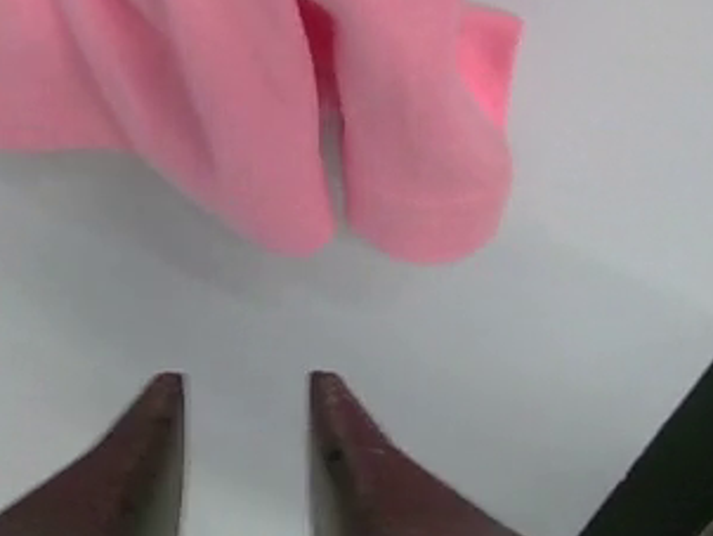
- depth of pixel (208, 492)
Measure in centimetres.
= 29.7
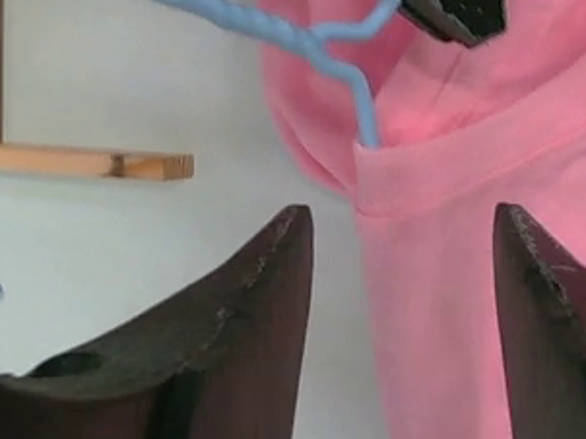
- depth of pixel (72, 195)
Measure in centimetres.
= 43.7
